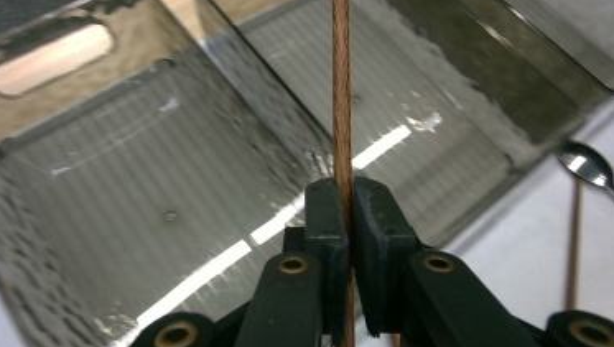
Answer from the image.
### is point [366, 13] closer than 600 mm to the camera
Yes

### Is point [532, 129] nearer the camera than point [127, 252], or is it the reverse?
point [127, 252]

### Please report the distance between the lens and point [326, 247]. (Unit: millimeters) Digits only.
71

